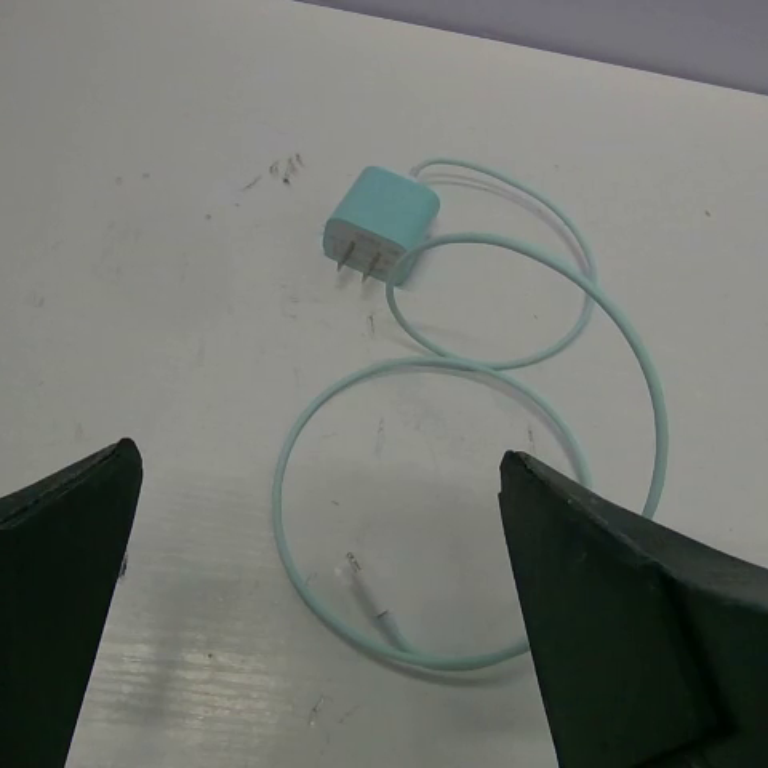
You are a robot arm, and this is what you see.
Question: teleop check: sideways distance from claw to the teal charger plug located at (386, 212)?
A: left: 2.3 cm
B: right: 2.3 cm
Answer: B

